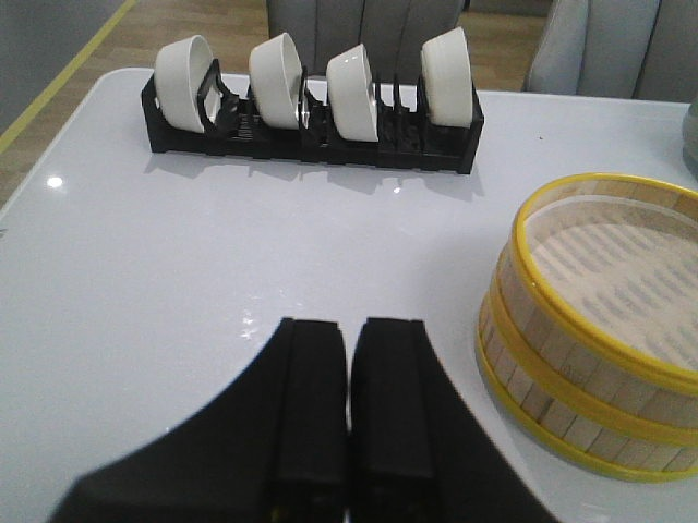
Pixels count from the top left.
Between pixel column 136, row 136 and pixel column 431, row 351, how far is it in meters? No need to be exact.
approx. 0.66 m
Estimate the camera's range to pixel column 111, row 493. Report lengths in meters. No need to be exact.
approx. 0.06 m
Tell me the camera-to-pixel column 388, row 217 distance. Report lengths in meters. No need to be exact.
approx. 0.61 m
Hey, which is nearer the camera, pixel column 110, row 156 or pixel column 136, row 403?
pixel column 136, row 403
